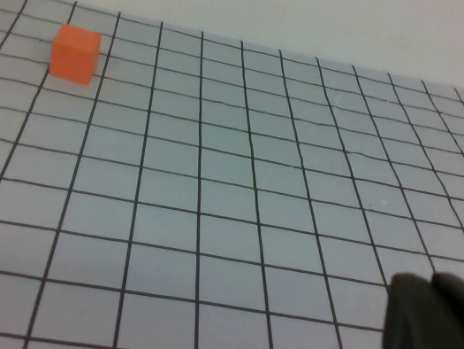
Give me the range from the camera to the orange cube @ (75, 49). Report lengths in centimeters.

About 46.0 centimeters.

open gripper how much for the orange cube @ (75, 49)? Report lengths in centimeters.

The orange cube @ (75, 49): about 3.8 centimeters.

